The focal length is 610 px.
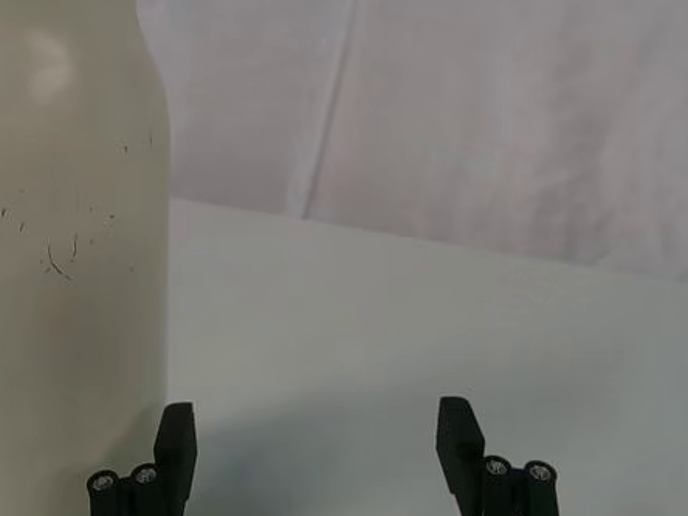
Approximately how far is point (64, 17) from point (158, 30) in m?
0.446

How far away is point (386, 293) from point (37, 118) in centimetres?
32.3

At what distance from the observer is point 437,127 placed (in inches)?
21.27

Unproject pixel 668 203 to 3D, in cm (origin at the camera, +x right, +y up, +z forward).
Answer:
(27.6, 4.7, 54.1)

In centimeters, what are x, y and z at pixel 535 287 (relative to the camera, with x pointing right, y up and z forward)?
(14.3, -2.1, 47.4)

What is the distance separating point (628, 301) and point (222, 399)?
0.318 m

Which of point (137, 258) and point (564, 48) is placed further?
point (564, 48)

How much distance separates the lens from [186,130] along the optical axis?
569 millimetres

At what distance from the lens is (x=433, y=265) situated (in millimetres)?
487

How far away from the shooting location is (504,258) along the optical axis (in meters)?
0.521

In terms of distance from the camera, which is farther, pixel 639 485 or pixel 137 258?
pixel 639 485

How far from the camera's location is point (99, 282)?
0.157 meters

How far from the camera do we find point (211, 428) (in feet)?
0.951

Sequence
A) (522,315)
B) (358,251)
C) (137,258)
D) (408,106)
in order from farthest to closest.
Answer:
(408,106), (358,251), (522,315), (137,258)

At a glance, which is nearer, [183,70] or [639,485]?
[639,485]

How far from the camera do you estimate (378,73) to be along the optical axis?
52.7cm

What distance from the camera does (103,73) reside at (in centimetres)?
14.1

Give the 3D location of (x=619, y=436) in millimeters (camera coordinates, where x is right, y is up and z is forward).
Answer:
(139, -90, 326)

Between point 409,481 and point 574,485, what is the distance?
0.075 m

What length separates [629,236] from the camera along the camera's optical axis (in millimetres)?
557

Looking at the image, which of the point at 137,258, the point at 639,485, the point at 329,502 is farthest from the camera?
the point at 639,485

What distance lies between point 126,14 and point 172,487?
0.120 metres

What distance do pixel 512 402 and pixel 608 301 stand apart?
0.170 m
